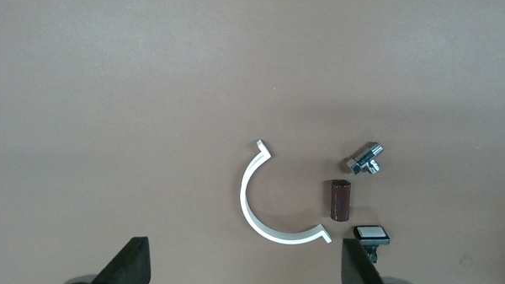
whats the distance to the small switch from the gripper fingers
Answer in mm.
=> ~415 millimeters
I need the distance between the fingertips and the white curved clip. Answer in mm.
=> ~373 millimeters
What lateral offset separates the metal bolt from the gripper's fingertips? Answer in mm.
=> Right: 164 millimeters
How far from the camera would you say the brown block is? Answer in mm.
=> ~511 millimeters
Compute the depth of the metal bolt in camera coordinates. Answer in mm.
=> ~505 millimeters
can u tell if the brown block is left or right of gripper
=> Right
